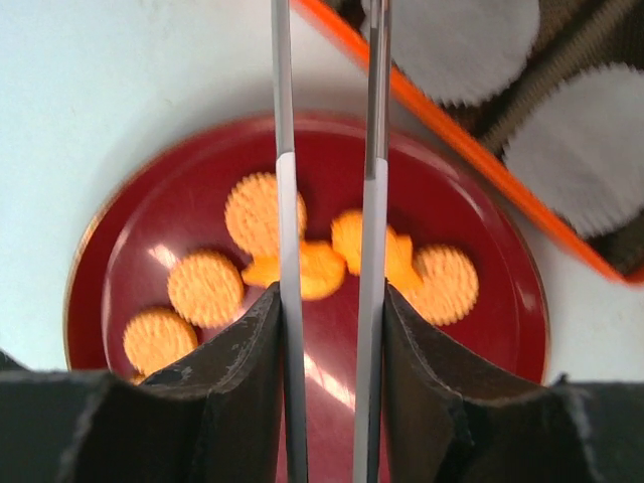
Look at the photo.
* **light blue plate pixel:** Light blue plate not visible
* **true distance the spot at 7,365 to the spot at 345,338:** 24.5 cm
